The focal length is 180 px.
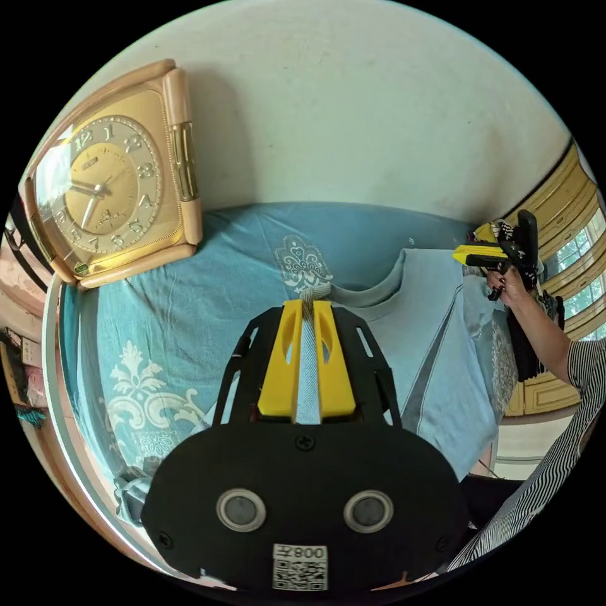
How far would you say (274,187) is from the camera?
1.497ft

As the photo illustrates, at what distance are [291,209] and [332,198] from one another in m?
0.169

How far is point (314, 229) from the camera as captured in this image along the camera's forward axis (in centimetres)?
49.1

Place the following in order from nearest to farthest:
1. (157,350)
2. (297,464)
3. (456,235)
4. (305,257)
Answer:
(297,464) < (157,350) < (305,257) < (456,235)

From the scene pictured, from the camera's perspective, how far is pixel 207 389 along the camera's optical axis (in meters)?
0.306

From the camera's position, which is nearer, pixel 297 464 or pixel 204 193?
pixel 297 464

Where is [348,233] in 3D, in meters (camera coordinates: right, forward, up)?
(0.127, 0.512, 0.231)

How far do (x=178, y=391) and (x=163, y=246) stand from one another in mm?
346

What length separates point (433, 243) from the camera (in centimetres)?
61.3

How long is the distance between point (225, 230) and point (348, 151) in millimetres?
435

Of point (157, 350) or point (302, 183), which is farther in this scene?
point (302, 183)

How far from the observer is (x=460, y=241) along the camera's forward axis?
71.4 centimetres

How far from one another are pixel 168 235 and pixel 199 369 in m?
0.330

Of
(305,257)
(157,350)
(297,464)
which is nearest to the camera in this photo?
(297,464)

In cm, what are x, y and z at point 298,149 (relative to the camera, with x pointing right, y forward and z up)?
(-2.4, 37.4, 44.0)

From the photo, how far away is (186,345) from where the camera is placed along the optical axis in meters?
0.325

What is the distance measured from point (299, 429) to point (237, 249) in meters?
0.453

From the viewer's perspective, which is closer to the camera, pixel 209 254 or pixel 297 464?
pixel 297 464

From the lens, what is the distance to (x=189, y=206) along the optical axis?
299mm

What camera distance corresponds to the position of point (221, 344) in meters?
0.342

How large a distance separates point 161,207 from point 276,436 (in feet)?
1.632

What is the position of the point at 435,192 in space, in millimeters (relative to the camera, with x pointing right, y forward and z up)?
(574, 564, 521)

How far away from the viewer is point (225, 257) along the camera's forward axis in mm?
408
